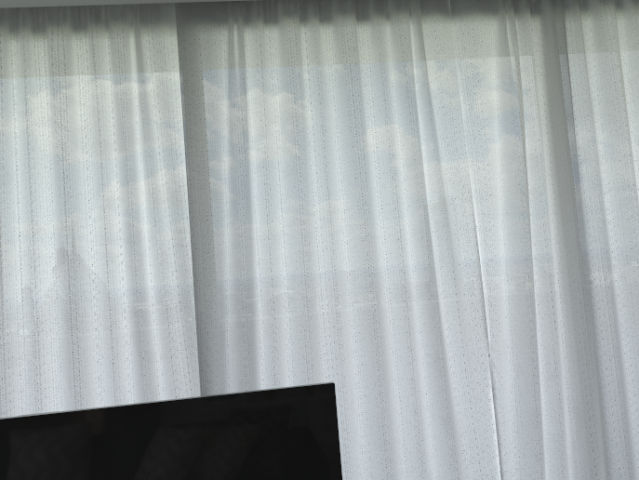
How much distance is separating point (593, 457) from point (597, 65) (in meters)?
1.57

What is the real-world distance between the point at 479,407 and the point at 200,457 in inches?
66.7

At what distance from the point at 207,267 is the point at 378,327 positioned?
2.22 feet

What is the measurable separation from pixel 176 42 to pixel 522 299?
1676 millimetres

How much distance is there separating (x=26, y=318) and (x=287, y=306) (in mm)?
950

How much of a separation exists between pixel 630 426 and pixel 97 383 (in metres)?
2.07

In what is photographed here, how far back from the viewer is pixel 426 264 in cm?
316

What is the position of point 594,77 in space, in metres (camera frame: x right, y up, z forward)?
(1.15, 0.68, 3.37)

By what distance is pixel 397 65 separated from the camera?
321 centimetres

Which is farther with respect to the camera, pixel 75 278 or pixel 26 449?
pixel 75 278

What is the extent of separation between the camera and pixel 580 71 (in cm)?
331

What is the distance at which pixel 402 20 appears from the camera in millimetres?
3185

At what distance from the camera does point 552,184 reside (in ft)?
10.9

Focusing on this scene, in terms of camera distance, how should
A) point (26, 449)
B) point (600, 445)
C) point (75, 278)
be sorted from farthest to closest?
point (600, 445) > point (75, 278) > point (26, 449)

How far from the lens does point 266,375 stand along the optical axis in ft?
10.2

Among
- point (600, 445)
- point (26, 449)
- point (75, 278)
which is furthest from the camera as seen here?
point (600, 445)

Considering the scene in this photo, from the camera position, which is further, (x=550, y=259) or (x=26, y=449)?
(x=550, y=259)

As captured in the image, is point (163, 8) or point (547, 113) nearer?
point (163, 8)

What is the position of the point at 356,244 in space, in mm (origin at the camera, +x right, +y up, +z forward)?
(143, -15, 3163)

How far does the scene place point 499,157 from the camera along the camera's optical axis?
10.8 ft

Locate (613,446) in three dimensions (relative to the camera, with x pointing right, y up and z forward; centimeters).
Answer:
(116, -81, 328)

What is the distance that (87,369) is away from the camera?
304 centimetres

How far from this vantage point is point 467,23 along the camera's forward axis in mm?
3265
